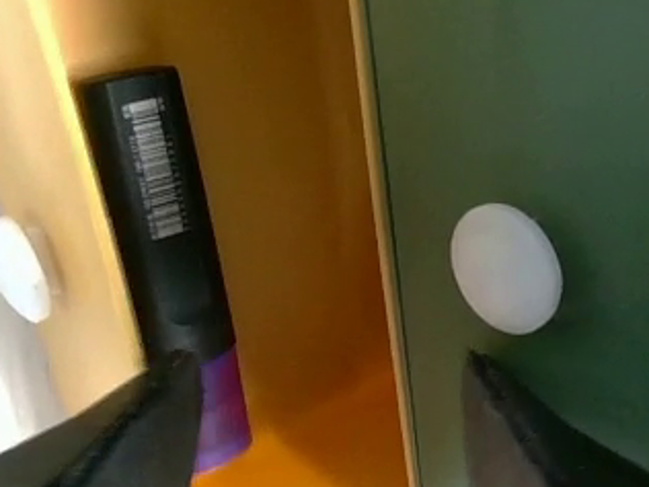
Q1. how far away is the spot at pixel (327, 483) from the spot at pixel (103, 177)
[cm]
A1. 10.1

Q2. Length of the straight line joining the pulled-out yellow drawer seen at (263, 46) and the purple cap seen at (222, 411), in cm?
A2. 9.8

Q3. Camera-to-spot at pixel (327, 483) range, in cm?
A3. 21.9

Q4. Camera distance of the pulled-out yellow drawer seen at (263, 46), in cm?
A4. 21.8

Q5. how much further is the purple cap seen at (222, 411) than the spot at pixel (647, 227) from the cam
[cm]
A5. 11.0

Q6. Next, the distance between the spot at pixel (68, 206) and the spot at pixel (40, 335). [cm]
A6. 7.9

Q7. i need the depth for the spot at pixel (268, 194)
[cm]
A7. 22.9

